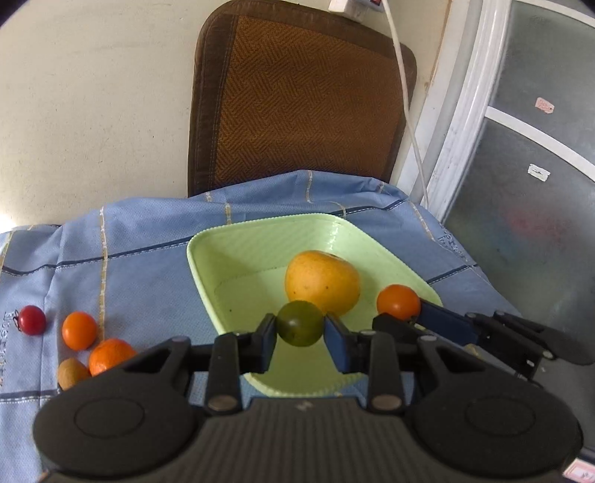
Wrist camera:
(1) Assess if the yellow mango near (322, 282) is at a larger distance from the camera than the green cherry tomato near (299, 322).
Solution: yes
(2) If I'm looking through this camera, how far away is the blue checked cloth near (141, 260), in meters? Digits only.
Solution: 0.259
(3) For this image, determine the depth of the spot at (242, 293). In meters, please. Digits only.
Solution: 0.248
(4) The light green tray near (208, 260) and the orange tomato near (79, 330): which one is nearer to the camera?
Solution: orange tomato
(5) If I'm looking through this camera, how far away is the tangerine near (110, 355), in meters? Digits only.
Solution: 0.136
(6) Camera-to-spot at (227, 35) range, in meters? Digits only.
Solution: 0.227
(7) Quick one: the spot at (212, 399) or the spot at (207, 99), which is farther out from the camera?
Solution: spot at (207, 99)
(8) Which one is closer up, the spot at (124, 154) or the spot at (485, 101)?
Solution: spot at (124, 154)
